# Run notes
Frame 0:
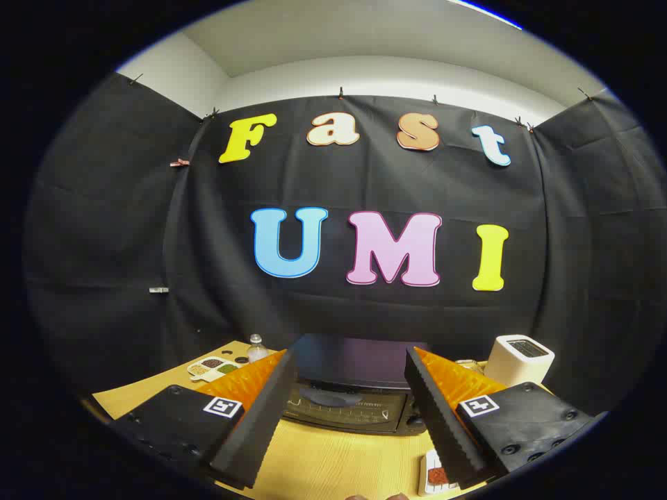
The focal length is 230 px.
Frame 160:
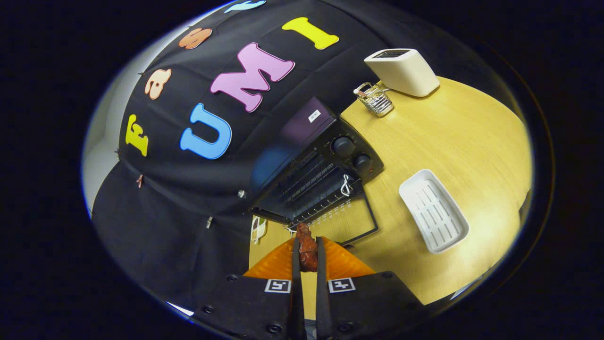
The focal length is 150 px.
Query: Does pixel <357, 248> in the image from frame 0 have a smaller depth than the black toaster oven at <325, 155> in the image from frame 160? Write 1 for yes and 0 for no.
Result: 0
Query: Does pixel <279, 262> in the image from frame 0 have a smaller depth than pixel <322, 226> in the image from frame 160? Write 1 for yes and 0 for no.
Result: 0
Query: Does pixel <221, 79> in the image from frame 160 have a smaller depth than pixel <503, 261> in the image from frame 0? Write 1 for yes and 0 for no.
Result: 1
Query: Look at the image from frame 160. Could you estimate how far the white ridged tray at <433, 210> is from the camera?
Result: About 190 millimeters
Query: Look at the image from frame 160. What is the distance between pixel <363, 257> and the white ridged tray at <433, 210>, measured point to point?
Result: About 176 millimeters
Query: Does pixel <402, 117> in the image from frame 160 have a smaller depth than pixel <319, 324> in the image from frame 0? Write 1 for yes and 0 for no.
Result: 1
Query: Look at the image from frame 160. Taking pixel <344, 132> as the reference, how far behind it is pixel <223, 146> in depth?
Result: About 505 millimeters
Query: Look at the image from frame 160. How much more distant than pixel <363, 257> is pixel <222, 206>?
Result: About 740 millimeters
